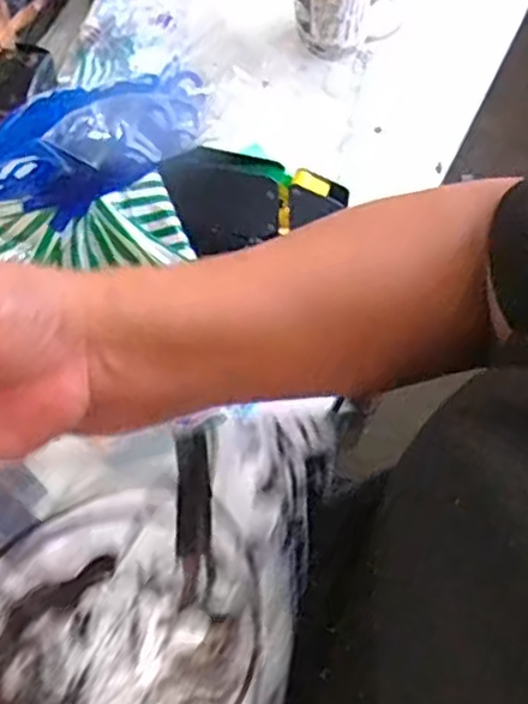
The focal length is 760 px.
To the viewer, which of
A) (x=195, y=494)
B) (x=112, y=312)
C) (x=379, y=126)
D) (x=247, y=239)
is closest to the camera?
(x=195, y=494)

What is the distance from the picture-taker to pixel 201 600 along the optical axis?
23.8cm

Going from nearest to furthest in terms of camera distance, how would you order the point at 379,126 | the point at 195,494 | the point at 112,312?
the point at 195,494 → the point at 112,312 → the point at 379,126

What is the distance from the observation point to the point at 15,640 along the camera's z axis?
213 mm

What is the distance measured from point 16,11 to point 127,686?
2.372 ft

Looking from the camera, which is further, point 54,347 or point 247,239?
point 247,239

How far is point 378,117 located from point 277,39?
0.15 m

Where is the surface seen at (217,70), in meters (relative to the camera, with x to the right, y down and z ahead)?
(-0.050, -0.305, 0.793)

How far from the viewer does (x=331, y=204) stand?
1.815ft

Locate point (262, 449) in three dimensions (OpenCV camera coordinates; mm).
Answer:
(-1, 31, 248)

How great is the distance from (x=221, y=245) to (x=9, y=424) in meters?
0.41

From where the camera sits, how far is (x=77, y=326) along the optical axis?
0.26 metres

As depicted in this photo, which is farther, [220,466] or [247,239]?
[247,239]

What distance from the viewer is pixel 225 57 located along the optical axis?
0.80 metres

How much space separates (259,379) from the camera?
0.32 meters

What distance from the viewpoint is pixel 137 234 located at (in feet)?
1.29

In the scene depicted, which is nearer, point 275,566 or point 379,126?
point 275,566

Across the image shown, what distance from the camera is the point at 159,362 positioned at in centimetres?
28.0

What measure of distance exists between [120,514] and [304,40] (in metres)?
0.68

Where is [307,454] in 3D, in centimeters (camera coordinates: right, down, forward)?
(1.6, 3.6, 27.8)

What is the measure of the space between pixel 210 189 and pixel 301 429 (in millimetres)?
366

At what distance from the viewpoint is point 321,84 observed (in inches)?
30.38

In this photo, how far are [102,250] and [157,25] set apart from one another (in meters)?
0.46
